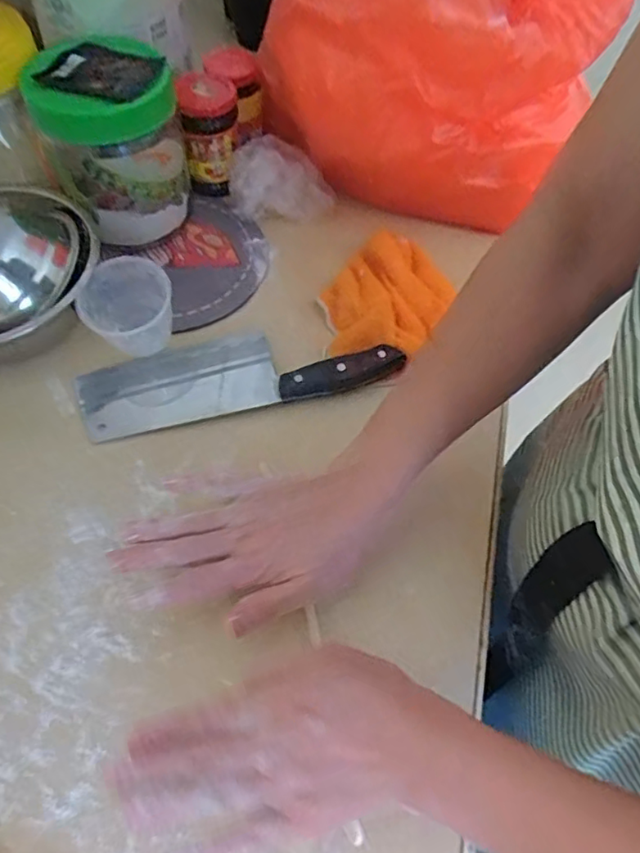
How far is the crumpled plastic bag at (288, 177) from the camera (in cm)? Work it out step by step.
Opposite edges: (230, 193), (333, 194)
Actual span: about 10.8 cm
Span in pixels = sqrt((333 - 230)^2 + (194 - 193)^2) = 103 px
Focal length: about 580 px
Distance from the camera = focal length * actual span / span in pixels = 580 * 10.8 / 103 = 60.8 cm
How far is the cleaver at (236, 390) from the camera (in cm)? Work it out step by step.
Opposite edges: (80, 418), (403, 352)
Actual span: about 28.1 cm
Span in pixels = sqrt((403 - 80)^2 + (418 - 352)^2) = 330 px
Distance from the camera = focal length * actual span / span in pixels = 580 * 28.1 / 330 = 49.4 cm
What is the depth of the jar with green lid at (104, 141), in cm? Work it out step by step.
Opposite edges: (104, 35), (104, 245)
Actual span: about 19.5 cm
Span in pixels = 245 - 35 = 210 px
Distance from the camera = focal length * actual span / span in pixels = 580 * 19.5 / 210 = 53.9 cm
